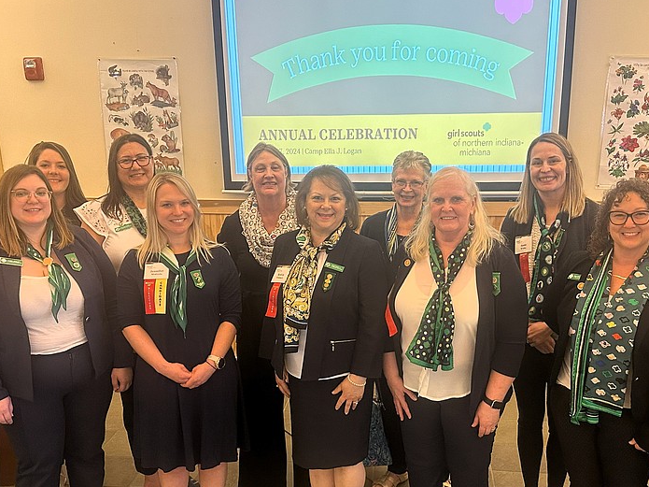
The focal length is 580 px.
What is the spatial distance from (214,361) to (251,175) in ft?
2.60

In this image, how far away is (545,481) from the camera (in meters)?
2.82

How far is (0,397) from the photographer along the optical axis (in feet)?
6.81

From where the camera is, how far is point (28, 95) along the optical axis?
4457mm

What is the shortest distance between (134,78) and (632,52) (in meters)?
3.43

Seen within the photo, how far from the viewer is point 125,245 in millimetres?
2527

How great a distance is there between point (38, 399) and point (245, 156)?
2605 mm

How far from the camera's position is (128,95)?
436cm

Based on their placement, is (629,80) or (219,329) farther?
(629,80)

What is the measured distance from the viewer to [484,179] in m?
4.20

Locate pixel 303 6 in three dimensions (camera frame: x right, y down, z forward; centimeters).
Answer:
(-14, -161, 416)

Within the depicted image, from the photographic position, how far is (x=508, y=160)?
416cm

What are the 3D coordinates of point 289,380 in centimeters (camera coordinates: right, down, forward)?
(-13, 53, 219)

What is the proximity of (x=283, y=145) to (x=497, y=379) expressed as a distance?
9.20 feet

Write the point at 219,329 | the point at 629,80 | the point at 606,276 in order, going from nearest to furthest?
1. the point at 606,276
2. the point at 219,329
3. the point at 629,80

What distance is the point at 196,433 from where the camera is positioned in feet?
7.32

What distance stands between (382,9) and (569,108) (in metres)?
1.45

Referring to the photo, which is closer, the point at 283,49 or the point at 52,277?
the point at 52,277

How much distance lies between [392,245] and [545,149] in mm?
720

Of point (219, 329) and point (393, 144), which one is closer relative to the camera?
point (219, 329)

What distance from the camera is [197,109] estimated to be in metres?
4.36

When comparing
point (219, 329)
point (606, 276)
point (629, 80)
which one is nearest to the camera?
point (606, 276)

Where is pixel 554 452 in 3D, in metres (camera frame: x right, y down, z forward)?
(0.97, 0.88, 2.35)
